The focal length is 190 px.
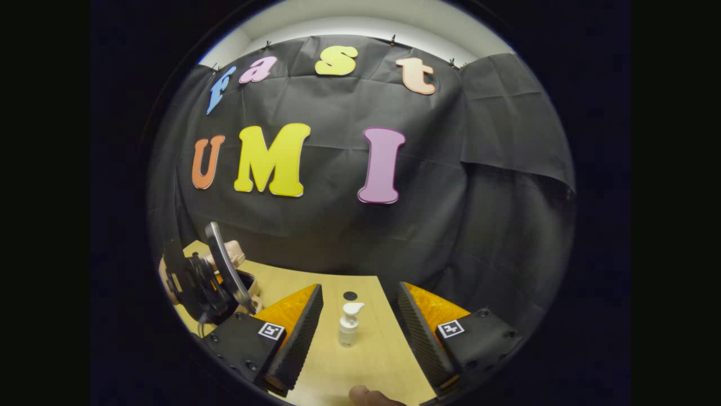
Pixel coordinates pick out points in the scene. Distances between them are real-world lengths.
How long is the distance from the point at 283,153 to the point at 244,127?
11.09 inches

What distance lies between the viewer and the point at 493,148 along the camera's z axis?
1.987 feet

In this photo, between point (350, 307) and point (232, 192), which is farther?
point (232, 192)

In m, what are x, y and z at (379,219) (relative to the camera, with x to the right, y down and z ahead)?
(0.094, -0.004, 0.757)

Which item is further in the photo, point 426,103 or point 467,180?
point 467,180

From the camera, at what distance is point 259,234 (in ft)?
2.406

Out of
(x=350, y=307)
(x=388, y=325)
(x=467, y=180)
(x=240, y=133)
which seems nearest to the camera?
(x=350, y=307)

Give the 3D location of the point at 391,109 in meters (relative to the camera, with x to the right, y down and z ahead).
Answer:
(0.147, -0.532, 0.648)

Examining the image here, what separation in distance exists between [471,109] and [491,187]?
0.484m

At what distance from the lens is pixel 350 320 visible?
1.278ft

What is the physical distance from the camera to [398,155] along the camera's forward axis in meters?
0.687

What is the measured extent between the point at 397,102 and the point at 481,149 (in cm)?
45.9

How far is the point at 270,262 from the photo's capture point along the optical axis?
30.52 inches

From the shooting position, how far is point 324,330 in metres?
0.468

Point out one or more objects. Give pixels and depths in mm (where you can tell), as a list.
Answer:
- suitcase (235,254)
- pump bottle (350,325): 379 mm

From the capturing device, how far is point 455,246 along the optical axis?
0.858m

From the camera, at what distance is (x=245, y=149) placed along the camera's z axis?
639 mm

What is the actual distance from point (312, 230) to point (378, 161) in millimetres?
407
